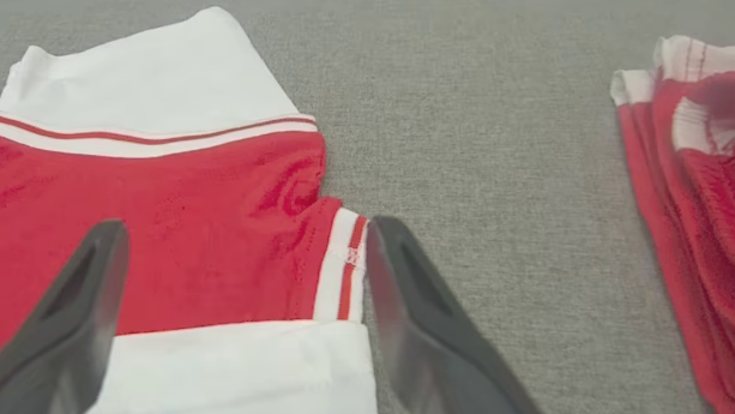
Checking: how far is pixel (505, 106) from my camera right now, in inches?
Around 10.2 inches.
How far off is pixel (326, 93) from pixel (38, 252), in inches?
Around 5.5 inches.
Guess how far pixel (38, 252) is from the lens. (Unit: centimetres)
Around 21.2 centimetres.
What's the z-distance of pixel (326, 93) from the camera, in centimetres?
Around 26.9 centimetres.
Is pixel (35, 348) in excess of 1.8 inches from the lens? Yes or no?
Yes.
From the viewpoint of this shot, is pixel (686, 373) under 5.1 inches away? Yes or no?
No.
